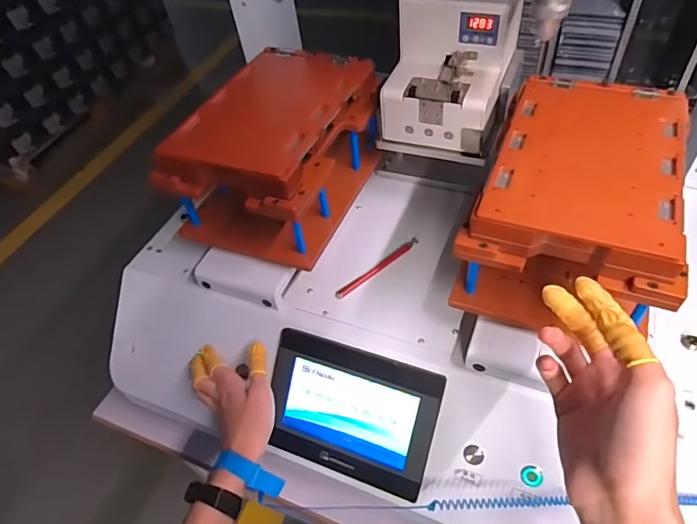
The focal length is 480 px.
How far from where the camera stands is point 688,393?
0.46 m

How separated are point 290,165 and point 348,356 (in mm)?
224

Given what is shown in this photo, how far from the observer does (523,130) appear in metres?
0.49

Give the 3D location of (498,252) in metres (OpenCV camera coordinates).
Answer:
(0.136, -0.008, 0.432)

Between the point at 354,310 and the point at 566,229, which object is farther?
the point at 354,310

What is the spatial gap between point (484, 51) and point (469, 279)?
271 millimetres

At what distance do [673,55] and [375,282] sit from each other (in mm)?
1033

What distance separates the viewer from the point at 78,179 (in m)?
1.86

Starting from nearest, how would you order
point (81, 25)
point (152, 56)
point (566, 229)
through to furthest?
point (566, 229)
point (81, 25)
point (152, 56)

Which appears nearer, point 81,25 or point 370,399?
point 370,399

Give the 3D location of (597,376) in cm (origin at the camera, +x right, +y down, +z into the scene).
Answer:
(17.4, 8.0, 32.7)

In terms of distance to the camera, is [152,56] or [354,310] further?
[152,56]

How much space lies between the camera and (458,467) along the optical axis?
50.7cm

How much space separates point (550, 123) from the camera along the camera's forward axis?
498mm

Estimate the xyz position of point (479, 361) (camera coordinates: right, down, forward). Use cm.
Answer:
(13.7, 10.4, 49.5)

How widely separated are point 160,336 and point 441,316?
385 mm

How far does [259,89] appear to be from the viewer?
0.60m

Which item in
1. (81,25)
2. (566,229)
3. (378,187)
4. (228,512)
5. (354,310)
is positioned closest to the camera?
(566,229)

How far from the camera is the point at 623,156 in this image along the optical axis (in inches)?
17.87

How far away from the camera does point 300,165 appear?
504 millimetres

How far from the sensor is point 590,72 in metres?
1.26

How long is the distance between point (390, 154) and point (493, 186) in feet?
1.01

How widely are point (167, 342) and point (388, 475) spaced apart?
34.8cm
